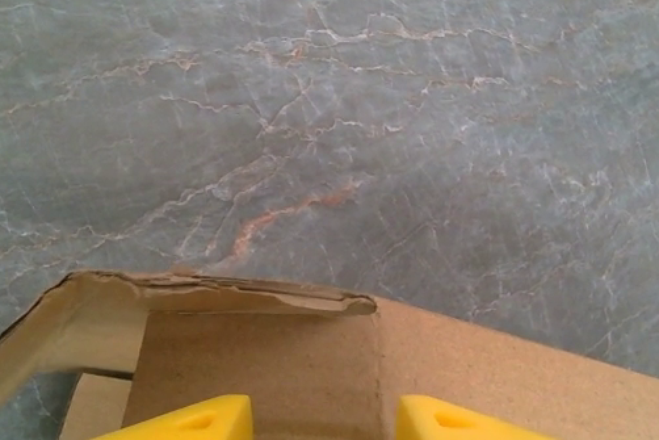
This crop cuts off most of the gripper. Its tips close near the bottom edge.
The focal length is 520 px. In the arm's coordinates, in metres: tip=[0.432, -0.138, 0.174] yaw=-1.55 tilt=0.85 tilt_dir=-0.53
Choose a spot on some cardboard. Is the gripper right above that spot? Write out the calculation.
Cardboard: pixel (324, 359)
Going straight down, the gripper lands at: (322, 419)
Offset right in the picture ~ 0.002 m
Offset up in the picture ~ 0.011 m
Picture right, in the arm's axes = (cos(yaw), sin(yaw)) = (cos(-1.55), sin(-1.55)) = (0.021, -1.000)
Picture up, in the arm's axes = (-sin(yaw), cos(yaw)) = (1.000, 0.021)
Move = offset right * picture right + offset up * picture up = 0.002 * (0.021, -1.000) + 0.011 * (1.000, 0.021) = (0.011, -0.002) m
Goal = tip + move = (0.432, -0.138) + (0.011, -0.002) = (0.443, -0.140) m
Distance to move = sqrt(0.011**2 + (-0.002)**2) = 0.011 m
Lined up (within 0.02 m)? 0.011 < 0.02, so yes
